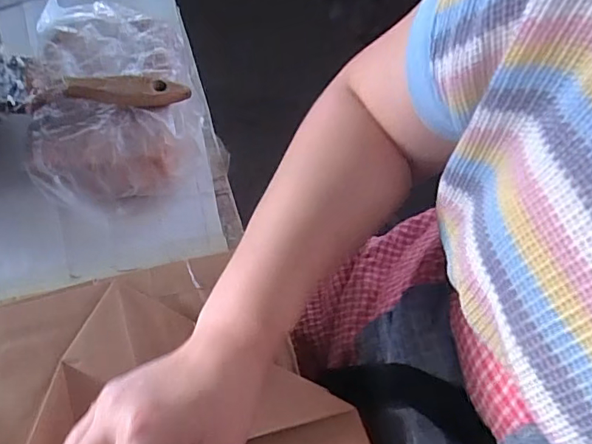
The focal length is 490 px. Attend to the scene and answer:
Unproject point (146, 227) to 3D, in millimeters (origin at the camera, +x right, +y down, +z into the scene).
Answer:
(-125, 5, 392)

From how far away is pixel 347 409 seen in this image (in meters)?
0.336

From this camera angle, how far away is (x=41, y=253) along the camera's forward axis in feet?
1.207

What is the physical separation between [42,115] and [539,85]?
324 millimetres

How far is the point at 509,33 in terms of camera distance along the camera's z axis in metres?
0.253

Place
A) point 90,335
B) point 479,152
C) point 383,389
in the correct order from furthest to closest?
point 383,389 → point 90,335 → point 479,152

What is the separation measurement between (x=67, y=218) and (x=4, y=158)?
3.37 inches

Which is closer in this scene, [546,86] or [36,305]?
[546,86]

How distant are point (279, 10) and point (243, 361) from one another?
151.7 cm

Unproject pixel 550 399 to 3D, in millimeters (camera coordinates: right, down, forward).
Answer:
(108, 80, 234)

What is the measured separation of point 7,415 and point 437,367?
0.296 m

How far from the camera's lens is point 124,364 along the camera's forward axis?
31.6 cm

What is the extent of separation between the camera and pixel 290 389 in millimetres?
337

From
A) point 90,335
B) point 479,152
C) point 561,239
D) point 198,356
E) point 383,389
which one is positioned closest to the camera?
point 561,239

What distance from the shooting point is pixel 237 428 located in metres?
0.242

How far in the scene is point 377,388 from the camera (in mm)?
360

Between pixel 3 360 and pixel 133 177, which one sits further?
pixel 133 177

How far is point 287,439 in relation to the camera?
324mm

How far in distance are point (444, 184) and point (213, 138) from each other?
222 millimetres

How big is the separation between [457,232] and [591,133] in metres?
0.093

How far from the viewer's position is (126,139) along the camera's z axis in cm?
36.1

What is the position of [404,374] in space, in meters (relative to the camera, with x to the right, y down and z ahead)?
(0.072, 0.108, 0.351)

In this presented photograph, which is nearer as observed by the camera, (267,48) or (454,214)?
(454,214)
